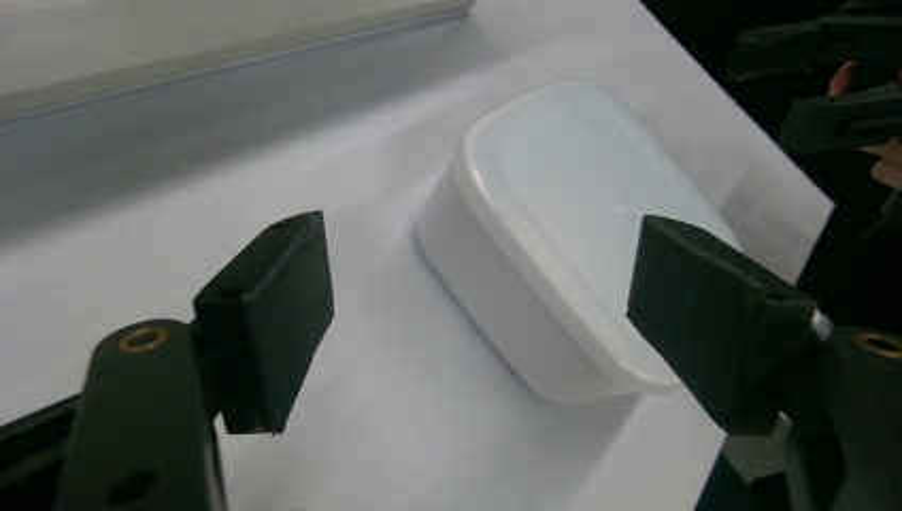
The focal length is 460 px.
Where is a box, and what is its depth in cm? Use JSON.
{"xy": [575, 203], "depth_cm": 18.0}
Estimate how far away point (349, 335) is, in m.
0.186
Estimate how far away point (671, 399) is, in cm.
24.4
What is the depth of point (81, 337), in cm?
14.7
